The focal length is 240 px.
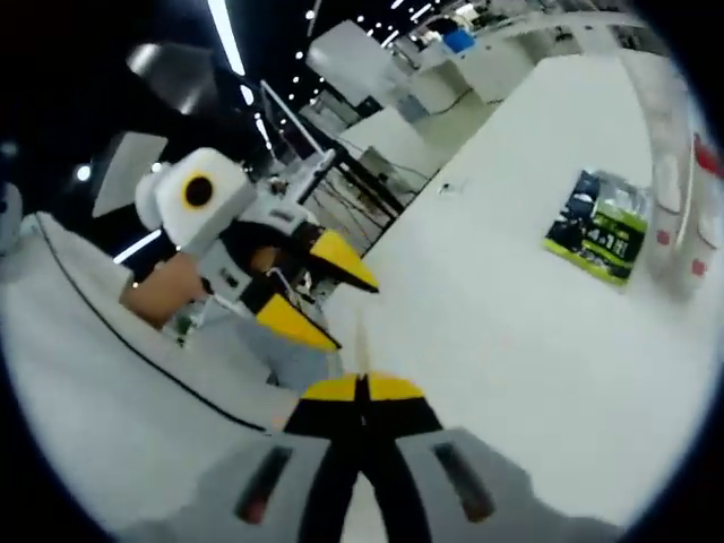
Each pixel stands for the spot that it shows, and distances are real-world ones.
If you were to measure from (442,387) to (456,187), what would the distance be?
350mm

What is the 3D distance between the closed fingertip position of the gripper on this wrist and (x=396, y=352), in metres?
0.180

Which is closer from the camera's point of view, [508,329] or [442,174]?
[508,329]

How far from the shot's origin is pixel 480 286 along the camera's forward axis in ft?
0.855

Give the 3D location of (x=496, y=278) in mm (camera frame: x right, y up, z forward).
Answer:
(157, -12, 250)

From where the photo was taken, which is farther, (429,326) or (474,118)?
(474,118)

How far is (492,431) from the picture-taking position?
15.3 centimetres

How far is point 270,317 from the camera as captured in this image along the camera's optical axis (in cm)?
13.9

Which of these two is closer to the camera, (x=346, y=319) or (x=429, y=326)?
(x=429, y=326)

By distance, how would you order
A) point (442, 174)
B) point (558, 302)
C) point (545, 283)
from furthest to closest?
point (442, 174)
point (545, 283)
point (558, 302)

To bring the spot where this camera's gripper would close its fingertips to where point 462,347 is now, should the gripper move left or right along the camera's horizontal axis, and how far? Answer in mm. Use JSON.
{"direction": "right", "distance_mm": 97}

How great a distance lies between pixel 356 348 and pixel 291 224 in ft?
0.830

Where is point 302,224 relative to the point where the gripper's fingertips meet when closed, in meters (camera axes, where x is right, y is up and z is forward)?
(-0.052, 0.085, 0.025)

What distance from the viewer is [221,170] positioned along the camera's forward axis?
13.8 cm

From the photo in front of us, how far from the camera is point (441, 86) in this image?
2.573 m

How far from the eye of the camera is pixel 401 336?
307mm

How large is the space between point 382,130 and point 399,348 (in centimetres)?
188.2

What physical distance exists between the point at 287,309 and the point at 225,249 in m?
0.072

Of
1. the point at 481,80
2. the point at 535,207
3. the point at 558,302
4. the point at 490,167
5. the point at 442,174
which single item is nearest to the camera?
the point at 558,302

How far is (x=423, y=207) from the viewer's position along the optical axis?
447mm

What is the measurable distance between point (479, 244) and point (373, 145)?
1.735m

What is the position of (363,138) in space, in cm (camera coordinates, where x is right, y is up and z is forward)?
(0.2, 112.4, 182.3)

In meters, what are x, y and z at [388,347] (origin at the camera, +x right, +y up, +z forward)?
(0.034, -0.108, 0.311)

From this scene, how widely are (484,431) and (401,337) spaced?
0.170 meters

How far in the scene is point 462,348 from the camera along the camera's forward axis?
0.233 m

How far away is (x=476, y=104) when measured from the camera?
226.5 cm

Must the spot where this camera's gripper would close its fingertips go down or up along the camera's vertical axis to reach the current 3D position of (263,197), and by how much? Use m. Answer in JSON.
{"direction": "up", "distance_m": 0.114}
